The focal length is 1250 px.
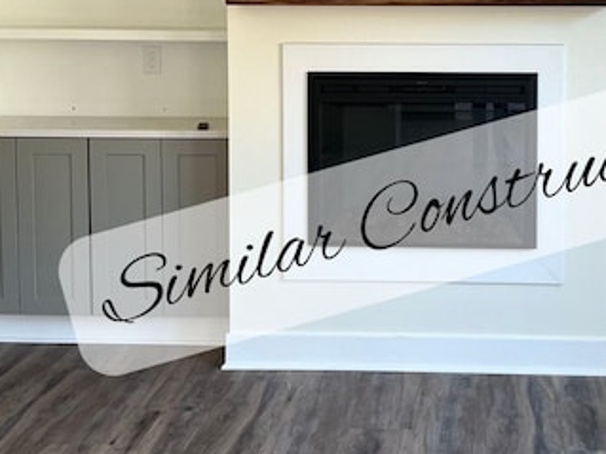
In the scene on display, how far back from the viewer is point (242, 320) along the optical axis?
498cm

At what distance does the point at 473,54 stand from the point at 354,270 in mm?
961

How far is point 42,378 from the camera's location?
4.89m

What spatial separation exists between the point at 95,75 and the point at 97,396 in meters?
1.60

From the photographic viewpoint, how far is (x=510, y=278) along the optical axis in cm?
480

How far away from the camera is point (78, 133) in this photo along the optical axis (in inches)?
204

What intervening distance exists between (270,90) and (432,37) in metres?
0.66

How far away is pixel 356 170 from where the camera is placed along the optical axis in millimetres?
4874

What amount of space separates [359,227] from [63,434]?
1375 mm

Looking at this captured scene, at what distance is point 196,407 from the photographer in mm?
4531

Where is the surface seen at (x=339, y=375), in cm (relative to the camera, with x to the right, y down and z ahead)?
(14, 58, 486)

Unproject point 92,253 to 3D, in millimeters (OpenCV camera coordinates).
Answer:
(-865, 109, 5249)

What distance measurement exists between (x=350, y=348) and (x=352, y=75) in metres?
1.07

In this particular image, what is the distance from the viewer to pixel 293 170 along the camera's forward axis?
16.0ft

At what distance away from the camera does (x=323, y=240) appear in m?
4.90

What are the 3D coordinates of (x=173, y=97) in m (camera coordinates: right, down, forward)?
(-0.56, -0.57, 5.55)

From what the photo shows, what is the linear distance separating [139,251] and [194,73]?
2.76 feet

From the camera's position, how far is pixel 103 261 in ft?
17.2
